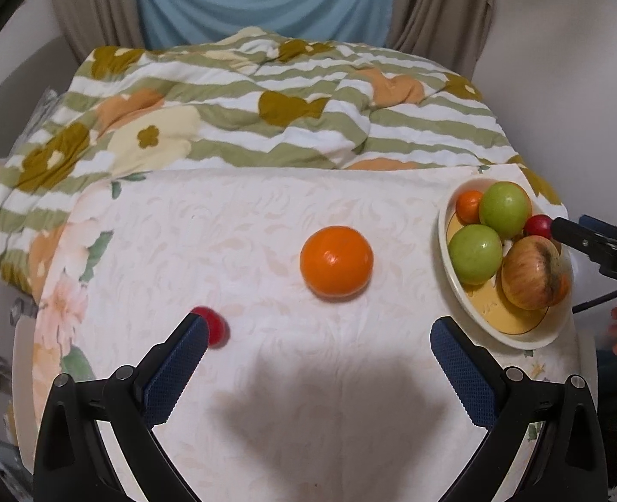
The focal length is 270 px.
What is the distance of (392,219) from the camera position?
10.18 inches

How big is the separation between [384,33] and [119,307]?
1.549 metres

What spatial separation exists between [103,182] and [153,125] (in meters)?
0.365

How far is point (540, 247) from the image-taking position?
0.169m

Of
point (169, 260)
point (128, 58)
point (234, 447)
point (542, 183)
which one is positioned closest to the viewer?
point (234, 447)

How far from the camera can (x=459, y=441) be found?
15.9cm

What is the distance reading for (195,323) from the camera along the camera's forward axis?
0.098 meters

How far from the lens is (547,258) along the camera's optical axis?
16.2 centimetres

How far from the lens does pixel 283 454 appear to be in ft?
0.528

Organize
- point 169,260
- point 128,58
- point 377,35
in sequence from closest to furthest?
point 169,260
point 128,58
point 377,35

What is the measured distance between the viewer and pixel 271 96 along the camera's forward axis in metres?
0.576

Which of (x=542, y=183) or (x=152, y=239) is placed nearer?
(x=152, y=239)

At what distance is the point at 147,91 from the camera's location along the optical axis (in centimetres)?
58.9

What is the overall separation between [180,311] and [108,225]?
15.5 centimetres

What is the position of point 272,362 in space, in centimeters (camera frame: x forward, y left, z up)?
(19.6, 2.9, -8.8)

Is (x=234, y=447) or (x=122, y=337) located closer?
(x=234, y=447)

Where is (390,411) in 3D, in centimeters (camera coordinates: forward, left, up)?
(17.7, -6.4, -13.0)

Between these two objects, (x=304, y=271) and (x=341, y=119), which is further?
(x=341, y=119)

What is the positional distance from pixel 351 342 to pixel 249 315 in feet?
0.284

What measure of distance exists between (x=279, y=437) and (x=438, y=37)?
1.524m

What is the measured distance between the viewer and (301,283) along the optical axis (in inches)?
8.95

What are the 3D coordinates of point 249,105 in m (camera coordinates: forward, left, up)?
(0.579, 0.152, 0.360)

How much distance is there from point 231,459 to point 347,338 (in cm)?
14.3
